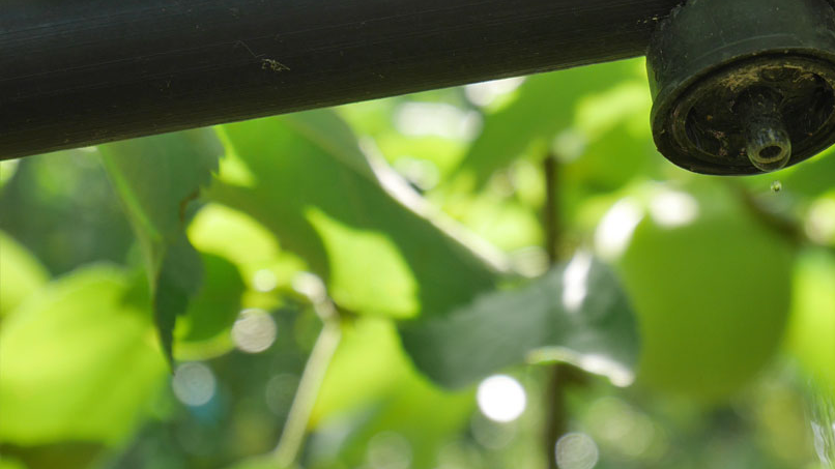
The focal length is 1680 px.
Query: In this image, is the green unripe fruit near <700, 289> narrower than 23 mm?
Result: nope
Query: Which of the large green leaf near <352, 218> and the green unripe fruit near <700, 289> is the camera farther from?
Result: the green unripe fruit
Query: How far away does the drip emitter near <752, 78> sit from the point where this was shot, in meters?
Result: 0.200 m
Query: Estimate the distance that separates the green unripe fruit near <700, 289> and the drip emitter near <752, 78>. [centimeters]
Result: 21.3 cm
